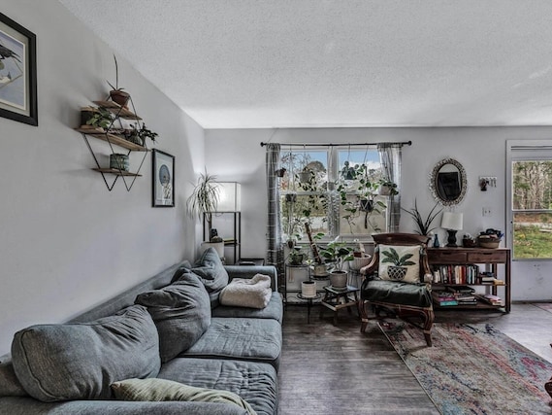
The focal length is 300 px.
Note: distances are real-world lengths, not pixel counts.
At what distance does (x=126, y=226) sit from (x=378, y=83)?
7.88ft

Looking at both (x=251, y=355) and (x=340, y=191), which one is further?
(x=340, y=191)

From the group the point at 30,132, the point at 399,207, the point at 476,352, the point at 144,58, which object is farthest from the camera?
the point at 399,207

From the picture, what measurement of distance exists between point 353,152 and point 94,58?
3.21 meters

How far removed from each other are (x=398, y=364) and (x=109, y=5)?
327cm

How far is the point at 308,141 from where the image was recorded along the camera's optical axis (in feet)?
13.8

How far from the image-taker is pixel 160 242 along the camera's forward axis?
9.21 ft

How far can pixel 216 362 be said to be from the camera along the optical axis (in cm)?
186

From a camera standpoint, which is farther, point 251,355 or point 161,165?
point 161,165

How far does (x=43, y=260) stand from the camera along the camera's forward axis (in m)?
1.50

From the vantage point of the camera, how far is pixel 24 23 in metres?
1.40

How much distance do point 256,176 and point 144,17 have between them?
8.64ft

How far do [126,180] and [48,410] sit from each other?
1525mm

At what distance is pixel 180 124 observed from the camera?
3.36 metres

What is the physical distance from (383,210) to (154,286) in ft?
10.2

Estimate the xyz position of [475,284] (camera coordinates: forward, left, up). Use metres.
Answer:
(3.68, -2.54, -0.97)

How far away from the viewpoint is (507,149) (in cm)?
404

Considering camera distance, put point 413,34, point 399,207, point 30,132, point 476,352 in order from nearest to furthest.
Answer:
point 30,132 → point 413,34 → point 476,352 → point 399,207

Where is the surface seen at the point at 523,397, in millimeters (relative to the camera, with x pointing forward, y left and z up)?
(2086, -1796, -1379)

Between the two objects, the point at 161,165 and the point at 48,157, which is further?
the point at 161,165

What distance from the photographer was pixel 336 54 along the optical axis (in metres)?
2.12

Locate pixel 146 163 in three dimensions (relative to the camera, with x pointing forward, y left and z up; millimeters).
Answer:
(2572, 1102, 372)

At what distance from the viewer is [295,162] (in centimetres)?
427
